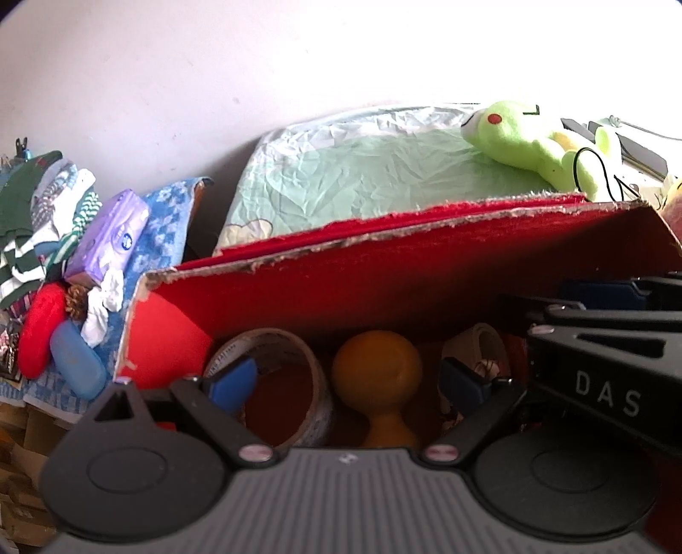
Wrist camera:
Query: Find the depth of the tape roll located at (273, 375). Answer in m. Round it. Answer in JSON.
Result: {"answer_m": 0.24}
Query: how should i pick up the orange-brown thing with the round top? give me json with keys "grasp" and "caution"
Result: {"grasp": "close the fingers around the narrower part just below the round top, then lift straight up", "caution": "the round top looks smooth and could slip, and avoid bumping the things beside it"}
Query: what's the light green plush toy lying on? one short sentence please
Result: it's lying on a surface with a pale green, crinkly cover.
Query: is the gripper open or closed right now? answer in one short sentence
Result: the gripper is open, with its fingers spread apart.
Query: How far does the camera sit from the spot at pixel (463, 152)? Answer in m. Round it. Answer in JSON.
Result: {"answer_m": 0.37}
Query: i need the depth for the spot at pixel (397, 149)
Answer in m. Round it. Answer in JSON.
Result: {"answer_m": 0.39}
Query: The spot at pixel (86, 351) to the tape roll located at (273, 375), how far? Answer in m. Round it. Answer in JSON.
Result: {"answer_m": 0.26}
